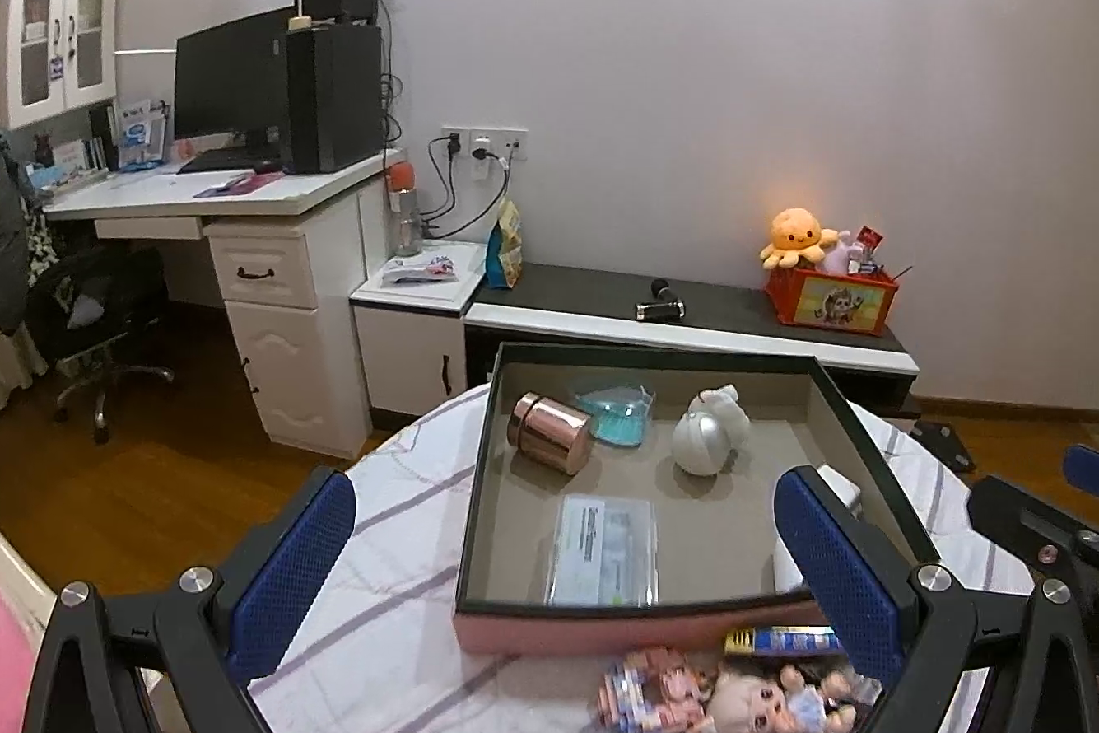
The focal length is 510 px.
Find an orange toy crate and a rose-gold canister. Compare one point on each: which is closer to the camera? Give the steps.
Orange toy crate: pixel (807, 296), depth ≈ 119.8 cm
Rose-gold canister: pixel (547, 430), depth ≈ 34.3 cm
Compare the depths: 34.3 < 119.8
Answer: rose-gold canister
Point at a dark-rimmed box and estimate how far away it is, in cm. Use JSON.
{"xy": [716, 523], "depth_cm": 31.9}
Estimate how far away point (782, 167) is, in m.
1.26
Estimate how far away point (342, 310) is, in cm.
116.2
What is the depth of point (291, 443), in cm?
127.5
